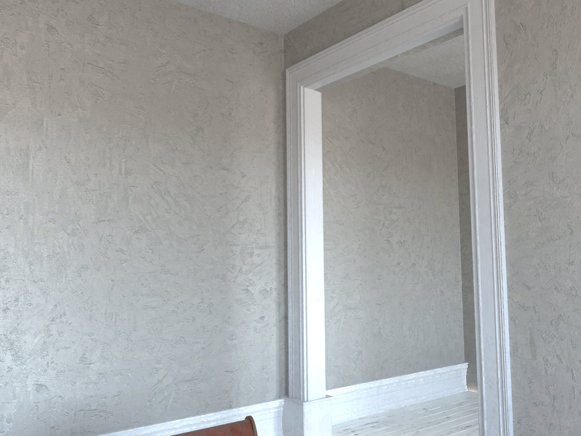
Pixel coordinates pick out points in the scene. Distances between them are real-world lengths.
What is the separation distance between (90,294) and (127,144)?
1037 mm

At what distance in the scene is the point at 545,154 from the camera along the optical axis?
8.87 feet

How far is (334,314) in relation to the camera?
15.6 ft

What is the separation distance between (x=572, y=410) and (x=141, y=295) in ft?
8.81

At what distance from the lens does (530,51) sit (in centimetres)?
279

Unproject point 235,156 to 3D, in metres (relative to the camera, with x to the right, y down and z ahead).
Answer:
(-0.43, -0.48, 4.28)

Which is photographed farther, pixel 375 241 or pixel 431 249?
pixel 431 249

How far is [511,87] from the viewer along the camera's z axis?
2.87 meters

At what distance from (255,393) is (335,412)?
0.84m

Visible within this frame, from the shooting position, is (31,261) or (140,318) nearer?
(31,261)

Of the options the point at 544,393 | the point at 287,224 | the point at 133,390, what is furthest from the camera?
the point at 287,224

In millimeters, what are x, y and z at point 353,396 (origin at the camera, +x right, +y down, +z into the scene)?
(558, 1571, 4772)

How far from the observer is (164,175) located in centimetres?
392

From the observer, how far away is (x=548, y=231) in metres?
2.67

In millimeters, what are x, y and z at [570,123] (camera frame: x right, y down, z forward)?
(1368, -461, 2606)

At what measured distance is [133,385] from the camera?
3.67 meters

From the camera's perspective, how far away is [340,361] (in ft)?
15.6

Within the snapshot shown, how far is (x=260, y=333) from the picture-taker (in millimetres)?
4290

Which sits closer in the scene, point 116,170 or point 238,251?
point 116,170

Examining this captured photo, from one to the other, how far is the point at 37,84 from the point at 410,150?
137 inches

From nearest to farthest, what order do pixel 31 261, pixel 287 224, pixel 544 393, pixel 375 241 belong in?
pixel 544 393 < pixel 31 261 < pixel 287 224 < pixel 375 241

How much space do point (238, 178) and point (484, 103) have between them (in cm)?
200

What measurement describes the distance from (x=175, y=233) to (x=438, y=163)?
3105 mm
